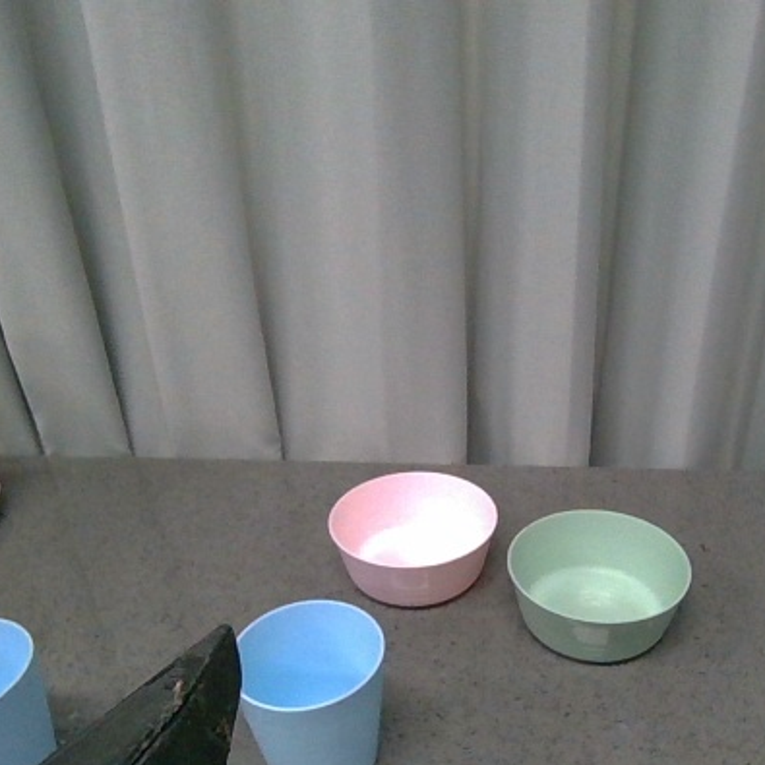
hey, quick one: which side does the pale green round bowl at pixel (599, 576) need to scoot toward to be centred horizontally in the picture? Format: JSON
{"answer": "left"}
So in this shot, is the pale green round bowl at pixel (599, 576) right or left of the pink round plastic bowl at pixel (409, 531)? Format: JSON
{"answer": "right"}
Is the gripper opening of 7.4 cm too narrow to fit around the pink round plastic bowl at pixel (409, 531)? Format: JSON
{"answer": true}
Is the pale green round bowl at pixel (599, 576) more than 7 cm in width? Format: JSON
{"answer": true}
